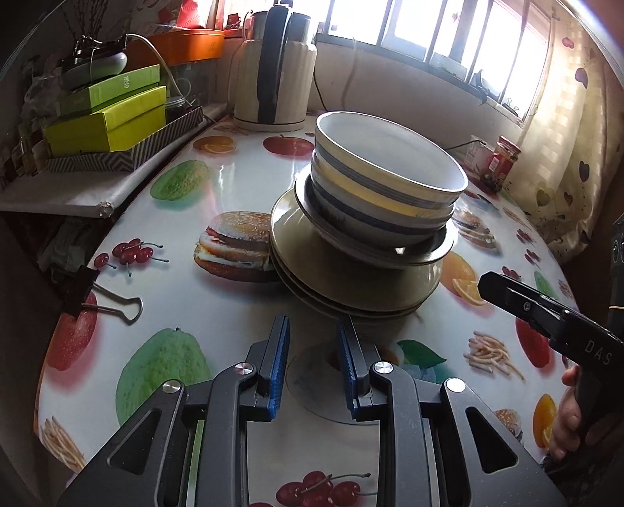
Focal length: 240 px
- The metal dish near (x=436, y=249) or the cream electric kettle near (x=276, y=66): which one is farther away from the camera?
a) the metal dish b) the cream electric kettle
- b)
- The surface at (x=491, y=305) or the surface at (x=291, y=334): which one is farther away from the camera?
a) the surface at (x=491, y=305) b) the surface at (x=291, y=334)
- a)
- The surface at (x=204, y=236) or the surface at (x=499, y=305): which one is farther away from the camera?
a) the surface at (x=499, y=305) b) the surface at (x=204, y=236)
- b)
